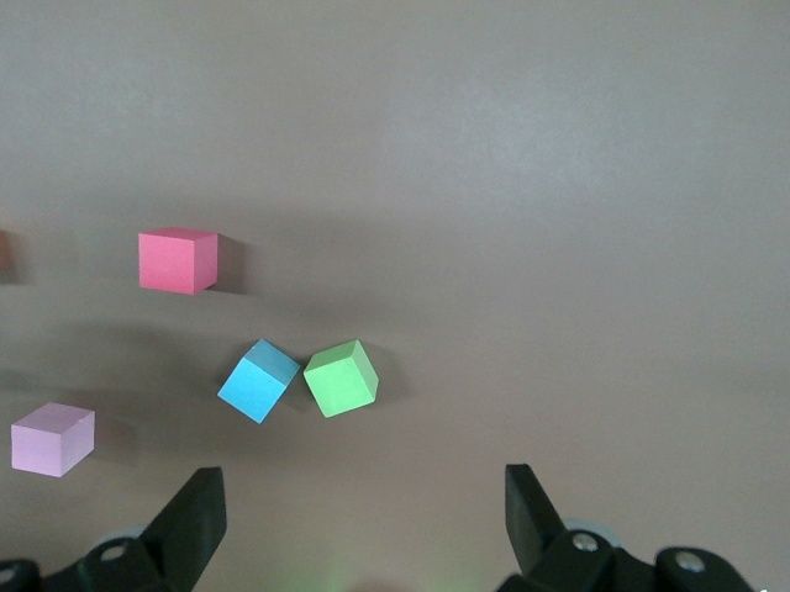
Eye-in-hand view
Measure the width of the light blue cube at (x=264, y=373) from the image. 5.8cm
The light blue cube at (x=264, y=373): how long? 8.2cm
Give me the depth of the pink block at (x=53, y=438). 55.4cm
